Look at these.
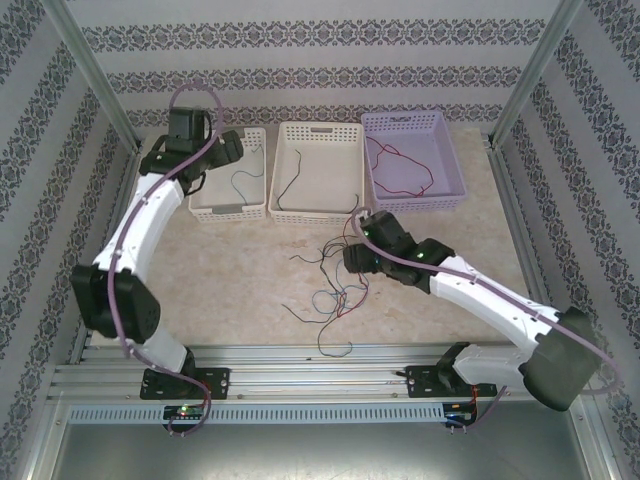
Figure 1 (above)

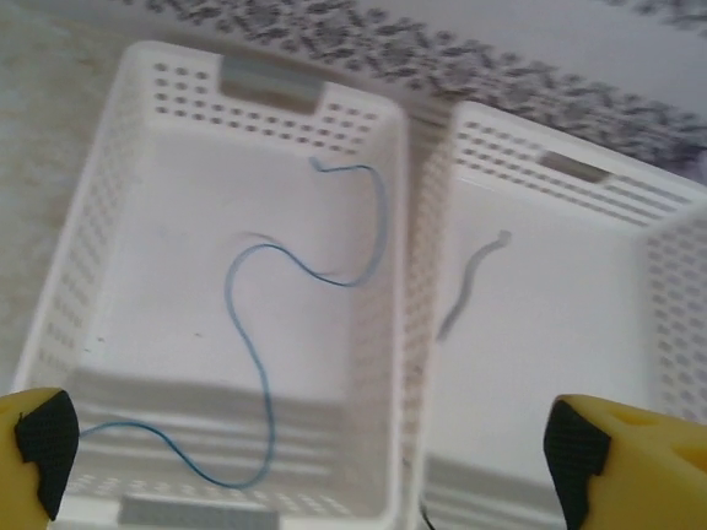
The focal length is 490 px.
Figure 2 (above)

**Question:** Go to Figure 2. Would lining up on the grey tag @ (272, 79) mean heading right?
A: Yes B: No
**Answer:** B

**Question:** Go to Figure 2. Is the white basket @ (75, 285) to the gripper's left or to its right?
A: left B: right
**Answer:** A

